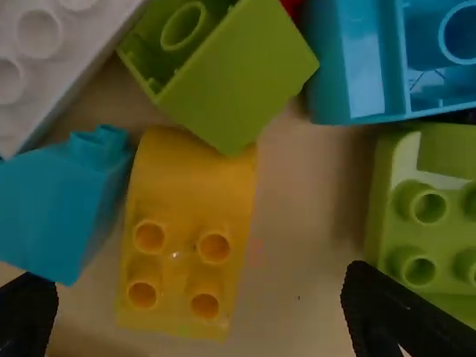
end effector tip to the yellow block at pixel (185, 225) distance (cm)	2
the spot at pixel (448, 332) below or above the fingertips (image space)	below
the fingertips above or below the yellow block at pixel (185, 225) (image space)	below
